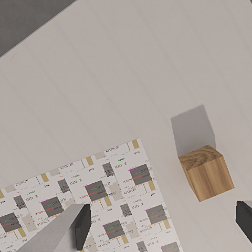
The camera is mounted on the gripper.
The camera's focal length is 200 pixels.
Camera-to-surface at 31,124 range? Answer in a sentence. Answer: The distance between the camera and the surface at 31,124 comes out to 22.1 cm.
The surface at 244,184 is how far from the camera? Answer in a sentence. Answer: The surface at 244,184 appears at a camera distance of 22.8 cm.
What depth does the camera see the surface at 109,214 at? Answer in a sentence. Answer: The distance between the lens and the surface at 109,214 is 23.9 cm.
